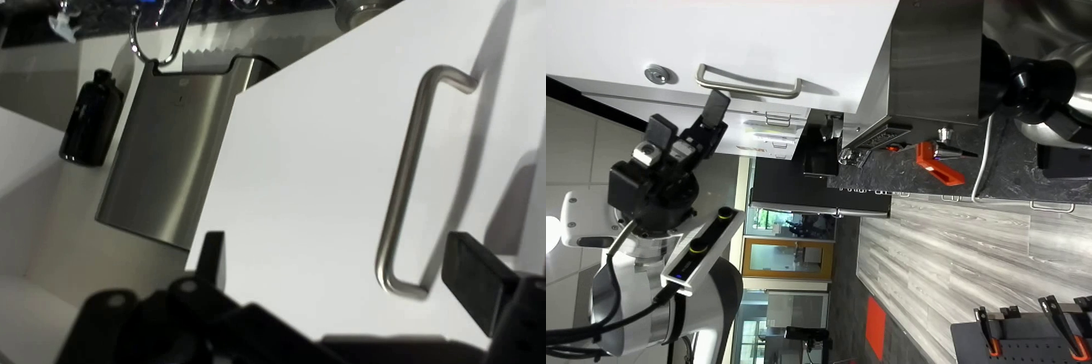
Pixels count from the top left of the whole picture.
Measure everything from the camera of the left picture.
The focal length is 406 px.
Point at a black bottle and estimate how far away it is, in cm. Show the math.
Position in the image: (93, 122)
Edges: (78, 164), (111, 71)
Size in pixels = √((111 − 78)² + (164 − 71)²) = 99 px
Real size ≈ 30.5 cm
Depth = focal length × real size ÷ size in pixels = 406 × 30.5 ÷ 99 = 125.1 cm
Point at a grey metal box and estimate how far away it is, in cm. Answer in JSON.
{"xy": [165, 155], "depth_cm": 81.4}
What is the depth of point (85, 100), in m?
1.214
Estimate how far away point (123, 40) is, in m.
1.396
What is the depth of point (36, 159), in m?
1.323
